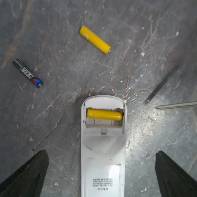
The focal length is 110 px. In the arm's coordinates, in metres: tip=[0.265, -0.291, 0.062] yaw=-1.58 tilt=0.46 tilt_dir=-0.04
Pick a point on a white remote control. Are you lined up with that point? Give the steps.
White remote control: at (102, 153)
Spot straight below the gripper: (98, 139)
Gap right in the image ≈ 0.004 m
Gap up in the image ≈ -0.017 m
Image right, in the arm's axes = (cos(yaw), sin(yaw)) = (cos(-1.58), sin(-1.58)) = (-0.009, -1.000)
Image up, in the arm's axes = (-sin(yaw), cos(yaw)) = (1.000, -0.009)
Move = gap right × image right + gap up × image up = 0.004 × (-0.009, -1.000) + (-0.017) × (1.000, -0.009) = (-0.017, -0.004) m
New position = tip + move = (0.265, -0.291) + (-0.017, -0.004) = (0.248, -0.295) m
Length of the move = √((-0.017)² + (-0.004)²) = 0.017 m
Lined up (within 0.02 m)? 0.017 < 0.02, so yes
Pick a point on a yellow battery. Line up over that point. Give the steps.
Yellow battery: at (95, 39)
Spot straight below the gripper: (98, 139)
Gap right in the image ≈ -0.004 m
Gap up in the image ≈ 0.117 m
Image right, in the arm's axes = (cos(yaw), sin(yaw)) = (cos(-1.58), sin(-1.58)) = (-0.009, -1.000)
Image up, in the arm's axes = (-sin(yaw), cos(yaw)) = (1.000, -0.009)
Move = gap right × image right + gap up × image up = -0.004 × (-0.009, -1.000) + 0.117 × (1.000, -0.009) = (0.117, 0.003) m
New position = tip + move = (0.265, -0.291) + (0.117, 0.003) = (0.382, -0.288) m
Length of the move = √(0.117² + 0.003²) = 0.117 m
Lined up before moving (within 0.02 m)? 0.117 ≥ 0.02, so no
